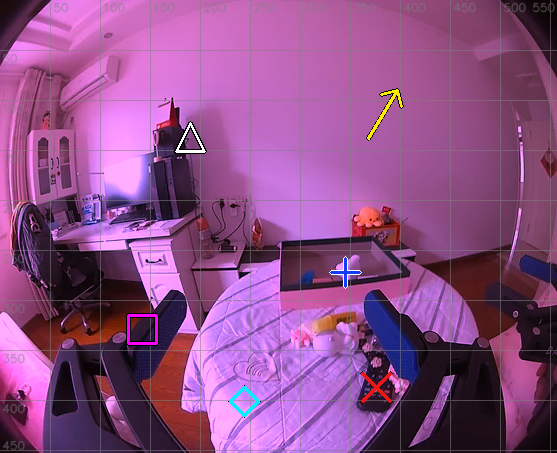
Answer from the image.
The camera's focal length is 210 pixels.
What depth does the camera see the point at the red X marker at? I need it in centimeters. 19.7
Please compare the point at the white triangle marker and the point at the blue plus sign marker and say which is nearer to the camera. point at the blue plus sign marker
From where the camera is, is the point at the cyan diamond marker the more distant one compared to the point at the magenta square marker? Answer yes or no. Yes.
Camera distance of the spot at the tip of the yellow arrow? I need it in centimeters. 123.5
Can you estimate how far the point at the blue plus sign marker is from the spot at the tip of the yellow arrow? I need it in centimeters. 166.2
